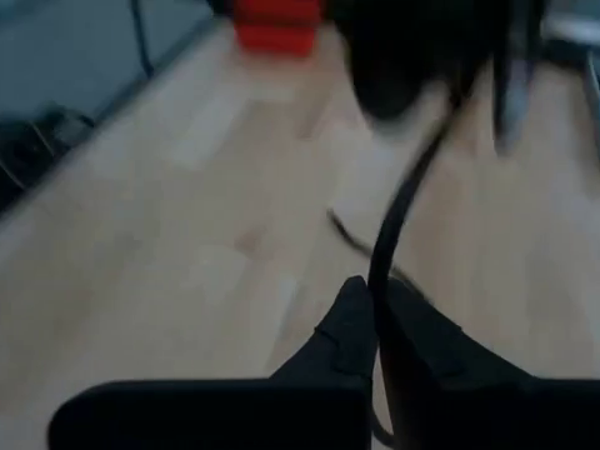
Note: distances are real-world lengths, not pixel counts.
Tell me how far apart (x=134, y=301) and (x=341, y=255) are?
0.153m

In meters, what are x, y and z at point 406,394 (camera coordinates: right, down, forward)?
(0.020, 0.031, 0.072)

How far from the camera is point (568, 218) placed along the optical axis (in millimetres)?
348

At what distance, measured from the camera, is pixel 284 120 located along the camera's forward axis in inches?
17.24

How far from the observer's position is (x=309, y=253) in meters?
0.322

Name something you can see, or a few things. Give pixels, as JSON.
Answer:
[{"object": "cord", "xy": [399, 213]}]

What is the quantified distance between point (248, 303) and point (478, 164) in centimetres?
26.7

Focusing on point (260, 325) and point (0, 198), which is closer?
point (260, 325)

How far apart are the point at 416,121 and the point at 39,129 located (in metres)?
0.357

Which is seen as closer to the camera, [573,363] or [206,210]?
[573,363]

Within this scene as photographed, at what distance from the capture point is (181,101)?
457 mm

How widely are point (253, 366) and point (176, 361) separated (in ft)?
0.156

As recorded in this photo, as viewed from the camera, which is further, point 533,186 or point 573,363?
point 533,186

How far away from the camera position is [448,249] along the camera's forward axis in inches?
12.76

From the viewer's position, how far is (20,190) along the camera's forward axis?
0.353 meters

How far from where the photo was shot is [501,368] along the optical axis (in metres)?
0.059

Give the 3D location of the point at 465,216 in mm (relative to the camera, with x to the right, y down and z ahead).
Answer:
(147, -7, 349)

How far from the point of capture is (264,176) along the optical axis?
0.379 m
